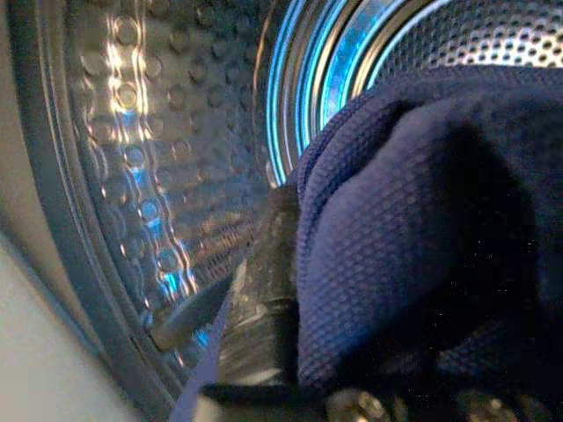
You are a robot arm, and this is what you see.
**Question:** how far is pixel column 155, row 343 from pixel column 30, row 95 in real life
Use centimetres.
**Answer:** 21.7 centimetres

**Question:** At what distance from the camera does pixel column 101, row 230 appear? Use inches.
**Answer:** 11.6 inches

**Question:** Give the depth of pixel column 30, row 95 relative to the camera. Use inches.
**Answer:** 10.3 inches

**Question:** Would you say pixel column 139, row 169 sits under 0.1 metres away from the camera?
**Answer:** nope

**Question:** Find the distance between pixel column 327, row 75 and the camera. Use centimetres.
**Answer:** 50.4 centimetres

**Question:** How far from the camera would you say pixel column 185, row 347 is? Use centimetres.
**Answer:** 32.2 centimetres

